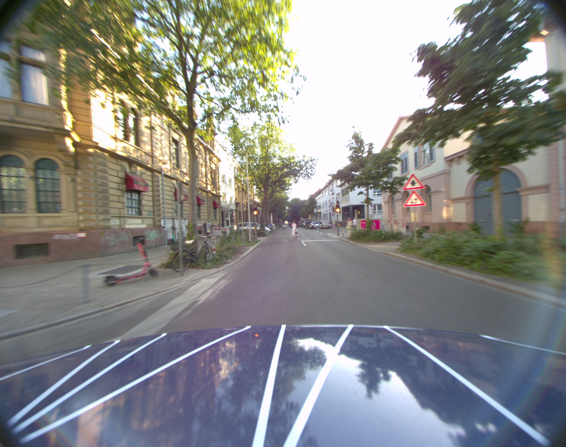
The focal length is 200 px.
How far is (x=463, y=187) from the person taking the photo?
1322 cm

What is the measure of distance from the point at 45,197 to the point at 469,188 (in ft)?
72.7

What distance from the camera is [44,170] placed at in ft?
26.4

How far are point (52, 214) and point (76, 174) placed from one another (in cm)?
188

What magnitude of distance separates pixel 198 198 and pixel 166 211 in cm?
476

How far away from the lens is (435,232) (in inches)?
597

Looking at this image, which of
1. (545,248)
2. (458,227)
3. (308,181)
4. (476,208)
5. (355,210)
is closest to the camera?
(545,248)

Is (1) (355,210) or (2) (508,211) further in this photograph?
(1) (355,210)

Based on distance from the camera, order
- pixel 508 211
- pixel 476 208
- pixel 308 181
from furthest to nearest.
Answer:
pixel 308 181, pixel 476 208, pixel 508 211

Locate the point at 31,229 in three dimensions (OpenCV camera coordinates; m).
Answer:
(-9.90, 0.16, 7.78)

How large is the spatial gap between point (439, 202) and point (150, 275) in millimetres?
18102

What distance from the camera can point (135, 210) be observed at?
11447 mm

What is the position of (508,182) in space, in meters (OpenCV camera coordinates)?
(12.11, -2.33, 10.73)

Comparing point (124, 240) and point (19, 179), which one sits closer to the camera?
point (19, 179)

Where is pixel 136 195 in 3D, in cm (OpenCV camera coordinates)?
(-859, -176, 1159)

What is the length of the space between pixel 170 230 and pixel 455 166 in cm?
2065

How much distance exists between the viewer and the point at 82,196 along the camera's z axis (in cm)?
851

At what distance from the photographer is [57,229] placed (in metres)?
8.15

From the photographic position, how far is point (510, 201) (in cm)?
1069

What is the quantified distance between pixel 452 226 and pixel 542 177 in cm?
544

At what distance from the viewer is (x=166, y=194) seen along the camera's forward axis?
1429cm

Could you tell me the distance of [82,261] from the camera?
8497 millimetres

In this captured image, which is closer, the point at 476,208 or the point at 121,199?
the point at 121,199
